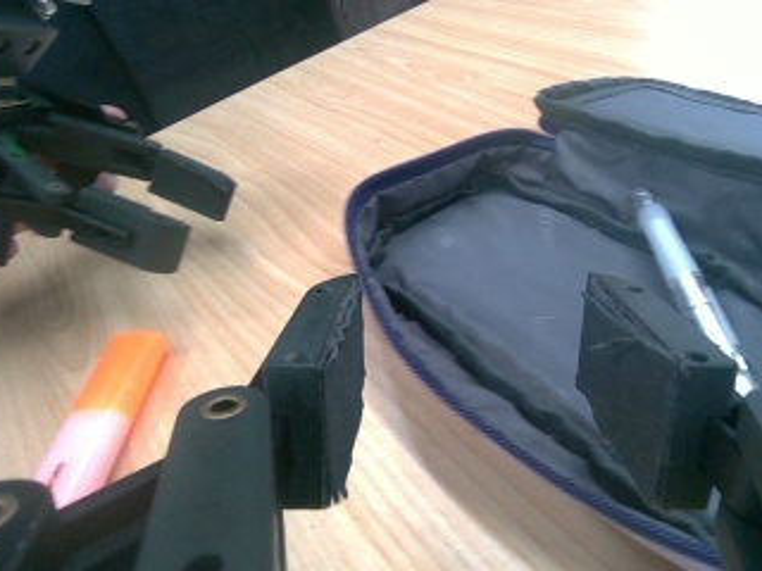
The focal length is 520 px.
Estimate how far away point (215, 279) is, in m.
0.270
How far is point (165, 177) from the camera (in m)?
0.261
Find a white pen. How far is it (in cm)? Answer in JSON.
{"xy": [691, 293], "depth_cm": 18.1}
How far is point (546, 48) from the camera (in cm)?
39.2
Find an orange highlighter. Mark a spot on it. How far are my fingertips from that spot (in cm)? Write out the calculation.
Where the fingertips would meet: pixel (471, 315), depth ≈ 11.2 cm
Orange highlighter: pixel (79, 462), depth ≈ 18.6 cm
Ahead = object depth - fingertip depth = 18.6 - 11.2 = 7.4 cm
Right of the fingertips ≈ -13.6 cm
Down from the fingertips ≈ 5.8 cm
Total distance = √(ahead² + right² + down²) = √(7.4² + (-13.6)² + 5.8²) = 16.5 cm
